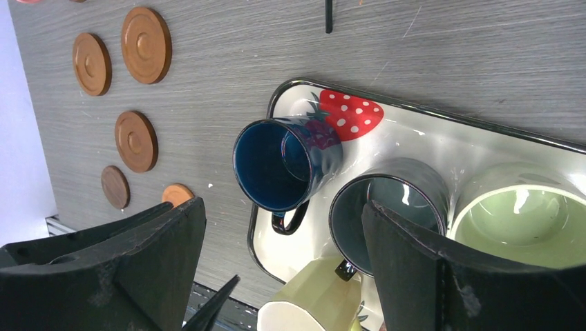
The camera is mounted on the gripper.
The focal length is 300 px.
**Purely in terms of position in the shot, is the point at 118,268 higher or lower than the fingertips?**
The point at 118,268 is lower in the shot.

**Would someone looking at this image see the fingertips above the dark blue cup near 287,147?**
No.

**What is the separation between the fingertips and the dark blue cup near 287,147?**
207 millimetres, roughly.

